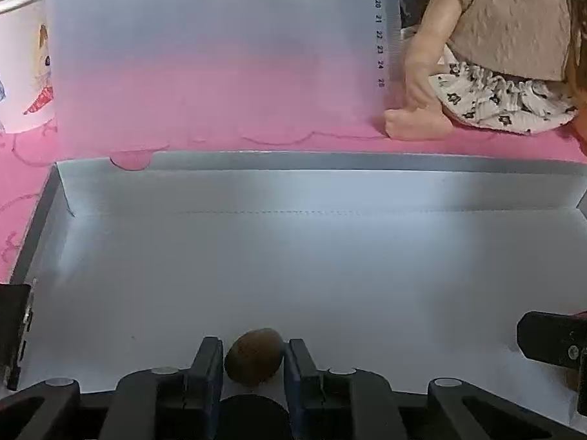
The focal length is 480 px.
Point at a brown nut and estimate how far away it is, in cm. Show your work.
Position in the image: (254, 355)
Opposite edges: (241, 384), (269, 328)
Span in pixels = √((269 - 241)² + (384 - 328)²) = 63 px
Physical span ≈ 2.3 cm
Depth = focal length · physical span / span in pixels = 480 · 2.3 / 63 = 17.5 cm
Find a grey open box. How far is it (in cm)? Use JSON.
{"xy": [324, 189], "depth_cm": 22.8}
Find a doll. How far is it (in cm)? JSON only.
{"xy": [511, 8], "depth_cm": 27.1}
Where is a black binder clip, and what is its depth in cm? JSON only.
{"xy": [1, 328], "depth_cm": 14.5}
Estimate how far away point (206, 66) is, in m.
0.282
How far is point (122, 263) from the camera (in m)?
0.206
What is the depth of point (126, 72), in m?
0.269
